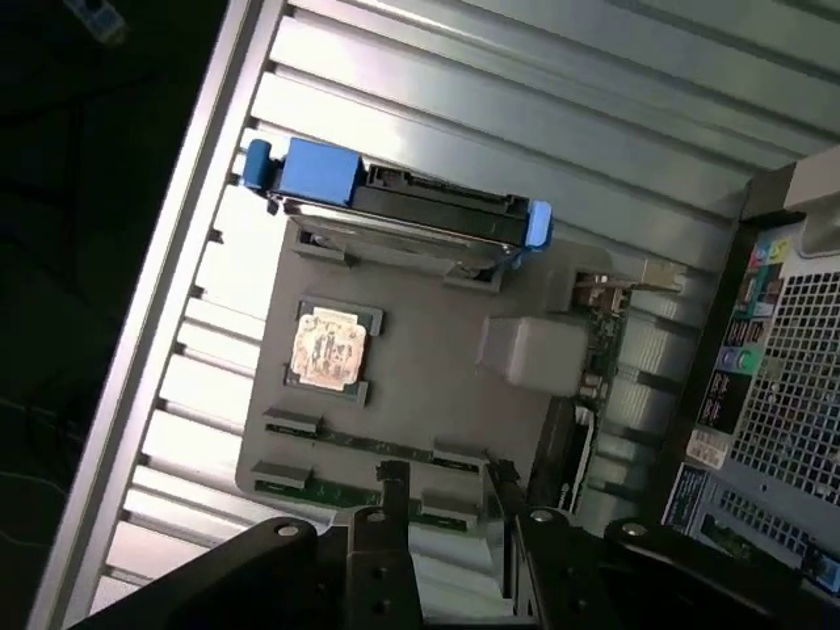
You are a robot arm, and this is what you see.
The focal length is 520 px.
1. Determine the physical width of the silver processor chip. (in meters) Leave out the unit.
0.044
